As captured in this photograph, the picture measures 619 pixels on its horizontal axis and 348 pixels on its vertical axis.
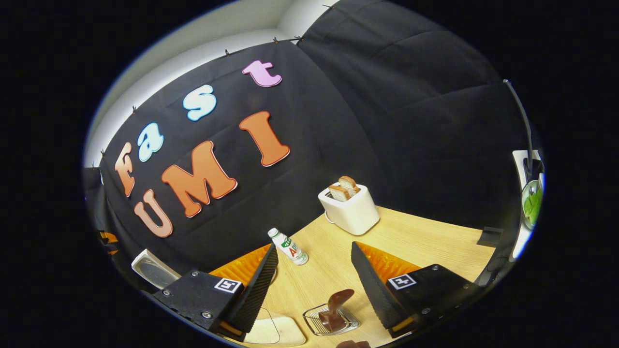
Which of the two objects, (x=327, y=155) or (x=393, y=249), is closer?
(x=393, y=249)

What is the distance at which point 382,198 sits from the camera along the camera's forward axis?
100.1 centimetres

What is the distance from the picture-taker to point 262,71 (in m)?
0.71

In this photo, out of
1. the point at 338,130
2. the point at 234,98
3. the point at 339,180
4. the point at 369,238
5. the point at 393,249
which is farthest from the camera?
the point at 338,130

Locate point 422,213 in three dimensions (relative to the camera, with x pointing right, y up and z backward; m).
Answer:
(0.699, -0.266, -0.779)

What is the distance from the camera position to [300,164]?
2.656 ft

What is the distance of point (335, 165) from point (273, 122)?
43.6cm

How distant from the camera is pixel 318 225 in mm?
656

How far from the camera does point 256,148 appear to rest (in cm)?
72.4

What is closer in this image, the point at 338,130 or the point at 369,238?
the point at 369,238

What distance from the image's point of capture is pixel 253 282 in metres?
0.07

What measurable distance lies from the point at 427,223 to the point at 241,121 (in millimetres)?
903

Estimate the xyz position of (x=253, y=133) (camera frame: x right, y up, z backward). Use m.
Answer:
(-0.293, 0.247, -0.712)

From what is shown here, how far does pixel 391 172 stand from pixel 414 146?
10.26 inches

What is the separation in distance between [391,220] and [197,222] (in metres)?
0.88

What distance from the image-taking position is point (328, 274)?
1.210 feet

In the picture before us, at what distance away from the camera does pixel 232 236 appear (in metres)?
0.69
